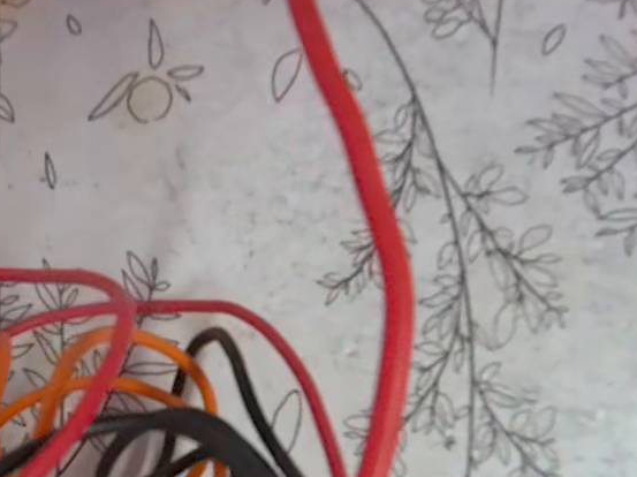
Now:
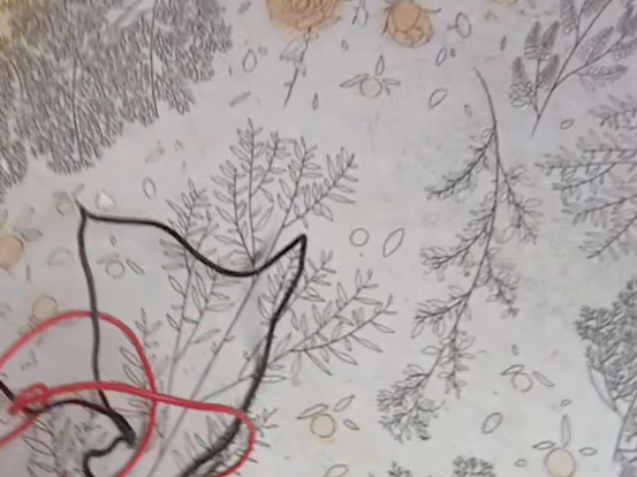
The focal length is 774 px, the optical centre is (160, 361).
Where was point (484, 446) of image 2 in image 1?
out of view
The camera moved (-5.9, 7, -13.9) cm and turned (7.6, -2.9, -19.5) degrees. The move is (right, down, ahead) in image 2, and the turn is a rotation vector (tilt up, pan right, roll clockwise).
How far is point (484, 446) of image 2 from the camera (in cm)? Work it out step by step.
In image 1: out of view, so can't triangulate
Depth by eye ≈ 23.9 cm
